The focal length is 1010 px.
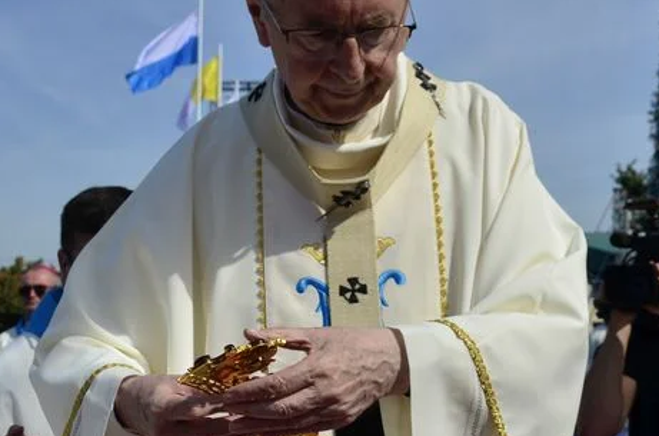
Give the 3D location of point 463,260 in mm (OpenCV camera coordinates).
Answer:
(240, 77, 1789)

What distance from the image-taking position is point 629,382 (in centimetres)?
316

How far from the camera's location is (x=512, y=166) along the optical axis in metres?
1.86

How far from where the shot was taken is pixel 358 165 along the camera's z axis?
185cm

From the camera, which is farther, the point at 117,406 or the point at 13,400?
the point at 13,400

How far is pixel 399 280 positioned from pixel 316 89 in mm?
370

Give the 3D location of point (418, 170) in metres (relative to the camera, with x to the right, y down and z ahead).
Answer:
(0.16, -0.09, 1.87)

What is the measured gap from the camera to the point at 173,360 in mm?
1744

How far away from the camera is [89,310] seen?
1778mm

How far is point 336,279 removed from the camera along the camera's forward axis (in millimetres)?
1787

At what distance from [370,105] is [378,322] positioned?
15.2 inches

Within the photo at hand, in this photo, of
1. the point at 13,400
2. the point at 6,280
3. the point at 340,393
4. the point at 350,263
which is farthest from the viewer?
the point at 6,280

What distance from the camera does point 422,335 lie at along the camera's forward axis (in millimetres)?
1544

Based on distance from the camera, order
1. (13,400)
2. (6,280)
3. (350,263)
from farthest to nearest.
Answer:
(6,280) > (13,400) > (350,263)

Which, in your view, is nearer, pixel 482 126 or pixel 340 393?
pixel 340 393

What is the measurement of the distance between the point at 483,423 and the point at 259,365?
0.43 m

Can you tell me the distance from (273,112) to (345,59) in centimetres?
26

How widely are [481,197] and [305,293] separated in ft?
1.19

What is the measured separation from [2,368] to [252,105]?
1.24m

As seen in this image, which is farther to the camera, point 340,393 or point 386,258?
point 386,258

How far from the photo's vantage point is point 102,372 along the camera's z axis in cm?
162

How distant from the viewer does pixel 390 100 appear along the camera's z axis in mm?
1863

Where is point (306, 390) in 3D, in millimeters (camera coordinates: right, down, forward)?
(-31, 239, 1383)
